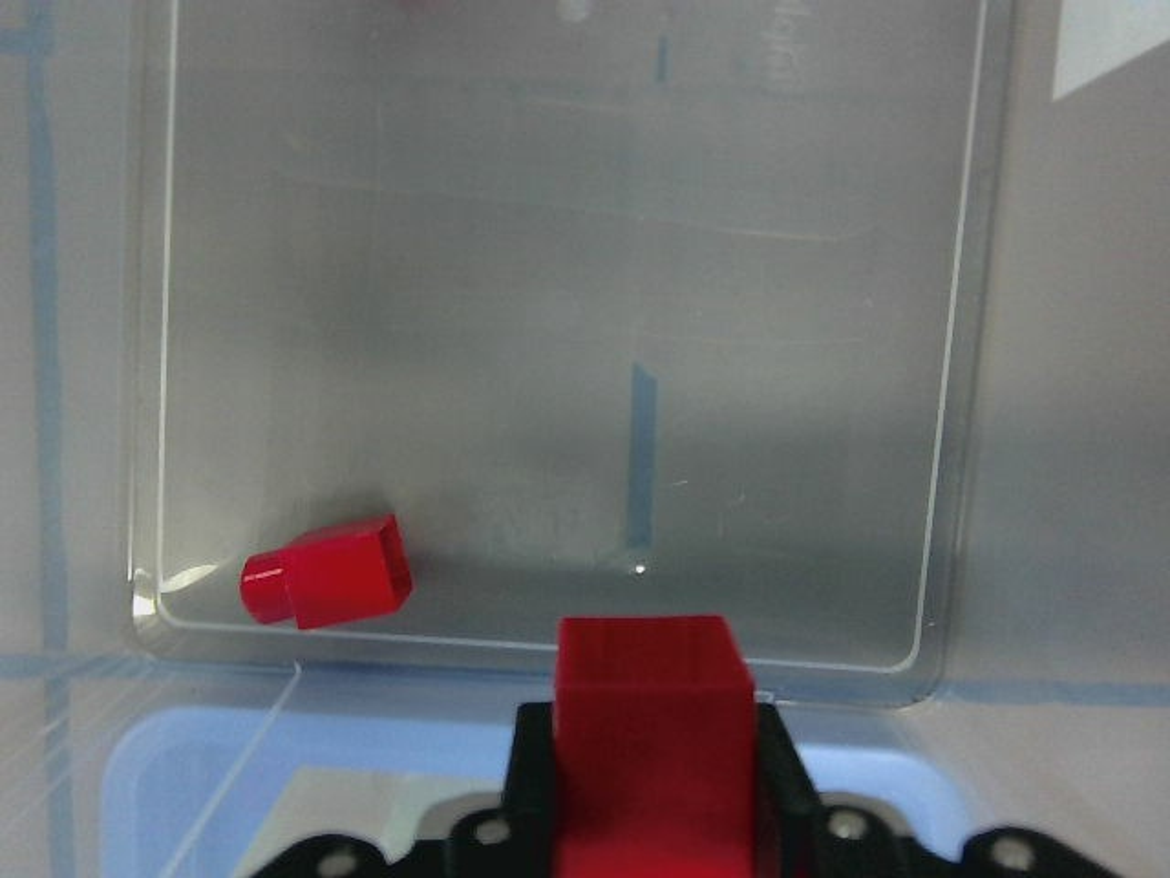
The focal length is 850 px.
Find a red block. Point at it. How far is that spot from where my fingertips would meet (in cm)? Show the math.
Where the fingertips would meet: pixel (655, 746), depth ~ 16.0 cm
Red block: pixel (655, 694), depth ~ 13.4 cm
Ahead = object depth - fingertip depth = 13.4 - 16.0 = -2.6 cm
Right of the fingertips ~ -0.2 cm
Down from the fingertips ~ -1.8 cm
Distance = sqrt(ahead**2 + right**2 + down**2) = sqrt((-2.6)**2 + (-0.2)**2 + (-1.8)**2) = 3.2 cm
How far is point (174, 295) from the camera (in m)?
0.329
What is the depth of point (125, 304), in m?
0.329
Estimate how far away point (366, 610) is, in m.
0.306
